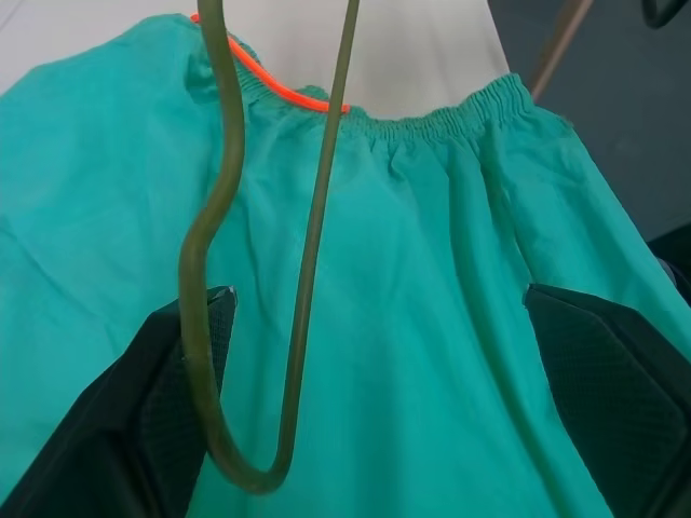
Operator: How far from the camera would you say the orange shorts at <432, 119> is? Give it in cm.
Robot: The camera can't see the orange shorts from here.
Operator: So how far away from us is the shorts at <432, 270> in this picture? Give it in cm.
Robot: 20.1 cm
